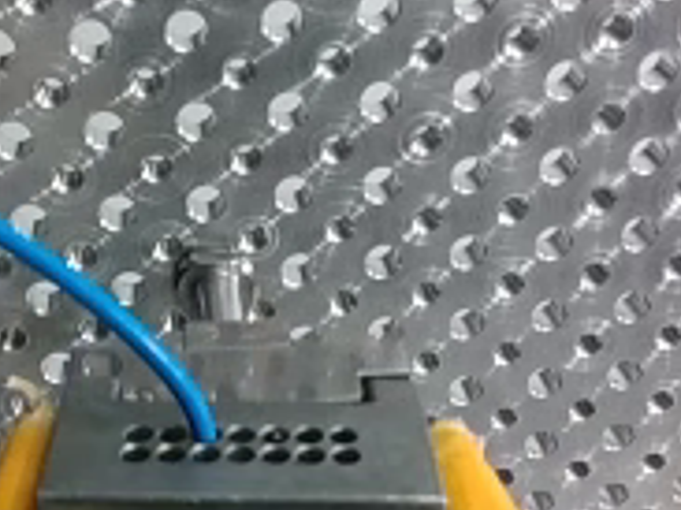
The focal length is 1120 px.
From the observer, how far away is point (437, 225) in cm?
27.1

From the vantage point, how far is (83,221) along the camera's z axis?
0.832 feet

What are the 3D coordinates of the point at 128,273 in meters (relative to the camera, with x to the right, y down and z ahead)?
(-0.050, 0.004, 0.262)

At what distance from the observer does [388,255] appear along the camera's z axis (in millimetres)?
278

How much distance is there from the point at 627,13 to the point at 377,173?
0.06m

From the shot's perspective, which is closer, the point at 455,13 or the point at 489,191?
the point at 455,13

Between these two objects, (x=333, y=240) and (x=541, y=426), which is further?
(x=541, y=426)

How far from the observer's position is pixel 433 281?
279mm

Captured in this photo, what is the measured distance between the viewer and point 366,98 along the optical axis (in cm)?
25.4

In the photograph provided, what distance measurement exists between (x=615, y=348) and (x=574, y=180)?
51mm

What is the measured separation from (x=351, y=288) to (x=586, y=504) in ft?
0.33

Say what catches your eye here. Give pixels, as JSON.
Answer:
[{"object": "connector", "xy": [243, 470]}]

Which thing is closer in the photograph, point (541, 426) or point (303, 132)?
point (303, 132)

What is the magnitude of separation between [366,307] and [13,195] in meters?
0.09

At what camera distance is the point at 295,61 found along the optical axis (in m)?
0.25

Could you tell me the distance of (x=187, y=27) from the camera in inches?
9.33

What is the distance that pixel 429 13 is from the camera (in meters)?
0.25

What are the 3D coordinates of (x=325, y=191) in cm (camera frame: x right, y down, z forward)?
(-0.4, -1.5, 26.2)
